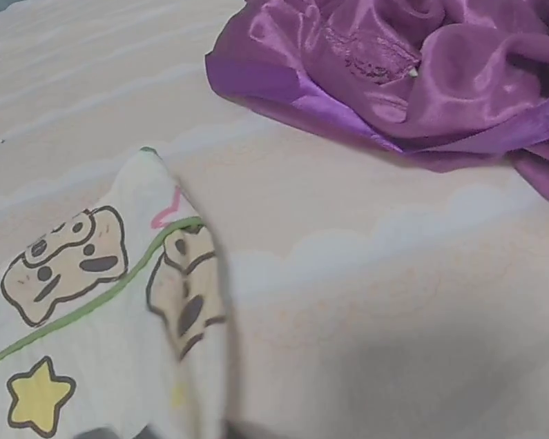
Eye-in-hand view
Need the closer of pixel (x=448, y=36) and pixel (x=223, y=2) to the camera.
Closer: pixel (x=448, y=36)
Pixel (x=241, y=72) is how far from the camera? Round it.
I'd estimate 17cm.
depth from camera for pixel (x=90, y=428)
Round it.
Looks like 7cm.
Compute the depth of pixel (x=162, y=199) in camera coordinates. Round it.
Depth: 11cm.
